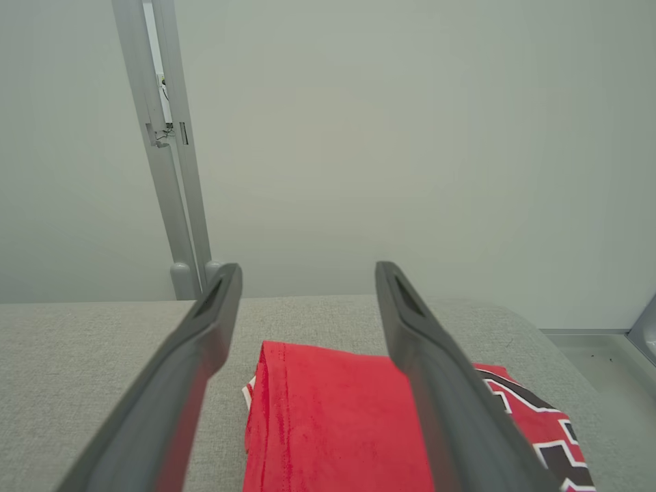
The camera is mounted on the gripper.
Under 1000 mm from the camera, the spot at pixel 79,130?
Yep

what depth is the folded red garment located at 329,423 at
It's roughly 221 mm from the lens.

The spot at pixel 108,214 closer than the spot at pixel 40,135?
Nope

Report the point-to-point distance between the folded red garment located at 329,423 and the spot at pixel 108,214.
Somewhere around 551 mm.

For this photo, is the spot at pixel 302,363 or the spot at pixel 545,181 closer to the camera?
Pretty sure it's the spot at pixel 302,363.

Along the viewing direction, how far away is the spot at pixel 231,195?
That's 581 mm.

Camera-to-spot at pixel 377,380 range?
Looks like 253 mm.

